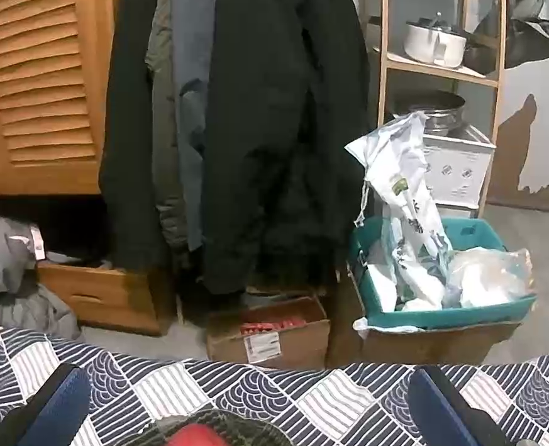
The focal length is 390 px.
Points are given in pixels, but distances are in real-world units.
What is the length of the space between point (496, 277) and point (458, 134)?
396 mm

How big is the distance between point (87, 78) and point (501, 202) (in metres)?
1.868

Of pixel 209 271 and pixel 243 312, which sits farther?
pixel 243 312

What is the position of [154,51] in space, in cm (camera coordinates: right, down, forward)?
(-18.4, -27.4, 54.8)

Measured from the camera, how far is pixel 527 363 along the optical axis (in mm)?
454

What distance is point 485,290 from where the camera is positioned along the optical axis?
0.651 metres

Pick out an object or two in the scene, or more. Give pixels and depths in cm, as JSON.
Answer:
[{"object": "blue-and-white patterned tablecloth", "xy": [375, 434], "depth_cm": 38.1}]

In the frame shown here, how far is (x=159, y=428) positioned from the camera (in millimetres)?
389

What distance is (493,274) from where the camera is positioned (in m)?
0.655

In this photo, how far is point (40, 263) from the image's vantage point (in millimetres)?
871

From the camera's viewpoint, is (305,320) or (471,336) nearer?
(471,336)

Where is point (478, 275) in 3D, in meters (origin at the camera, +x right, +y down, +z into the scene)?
(0.391, 0.093, 0.659)

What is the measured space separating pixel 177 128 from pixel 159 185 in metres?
0.111

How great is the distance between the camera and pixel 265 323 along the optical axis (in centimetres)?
86.1

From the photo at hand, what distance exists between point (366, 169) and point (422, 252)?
20.5 centimetres

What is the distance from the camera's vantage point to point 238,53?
53.1 cm

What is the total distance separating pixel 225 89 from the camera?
0.545 meters

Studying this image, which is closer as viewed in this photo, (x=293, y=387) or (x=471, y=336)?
(x=293, y=387)
